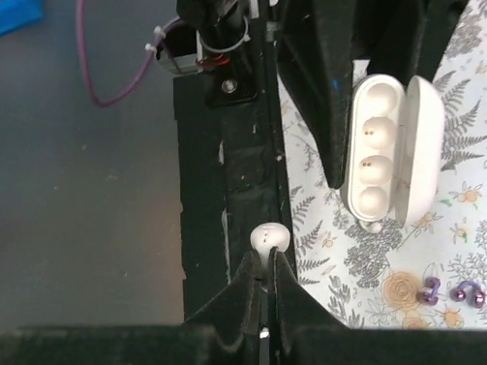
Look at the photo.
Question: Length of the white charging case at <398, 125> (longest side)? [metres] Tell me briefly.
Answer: My estimate is 0.060 metres.

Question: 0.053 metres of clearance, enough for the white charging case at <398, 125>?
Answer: yes

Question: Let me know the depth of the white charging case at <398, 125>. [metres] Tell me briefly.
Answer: It's about 0.169 metres away.

